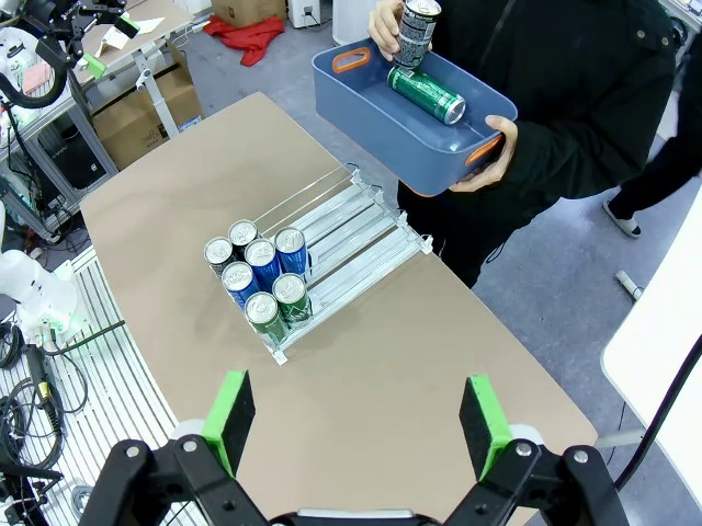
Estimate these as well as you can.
[request] From the camera's point of view, is point column 110, row 118 or point column 518, row 213 farther away?
[reply] It would be point column 110, row 118.
[request] What's the distance to point column 256, row 77 from the camera position? Report lengths in meters. Roughly is fine.
[reply] Maybe 2.36 m.
[request] What's the range from the camera to point column 419, row 158? Report lengths in meters. Roughly is fine.
[reply] 0.50 m, roughly.
[request] what is distance of point column 307, row 300 to the camera
Report lengths in meters. Roughly is fine.
[reply] Close to 0.64 m.
[request] Give me the depth of point column 490, row 146. Report lengths in meters. Roughly is fine.
[reply] It's roughly 0.52 m from the lens.
[request] Depth reading at point column 229, row 285? Report lengths in meters. Roughly is fine.
[reply] Estimated at 0.61 m.
